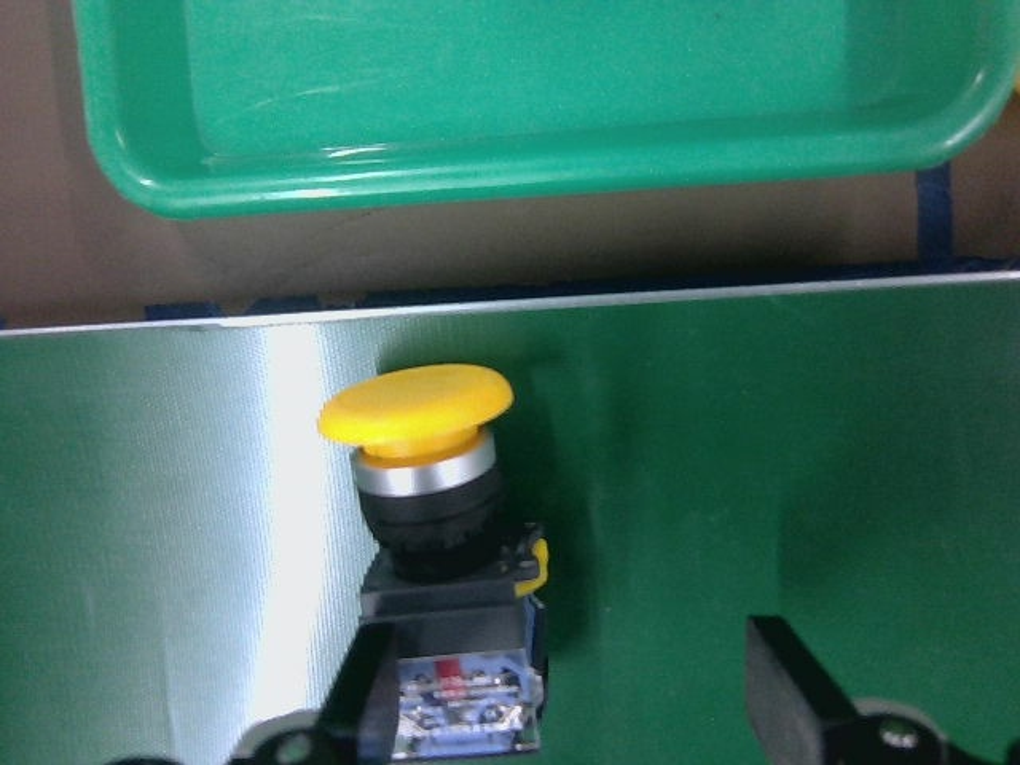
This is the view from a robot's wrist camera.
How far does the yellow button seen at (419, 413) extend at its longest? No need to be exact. 4 centimeters or so.
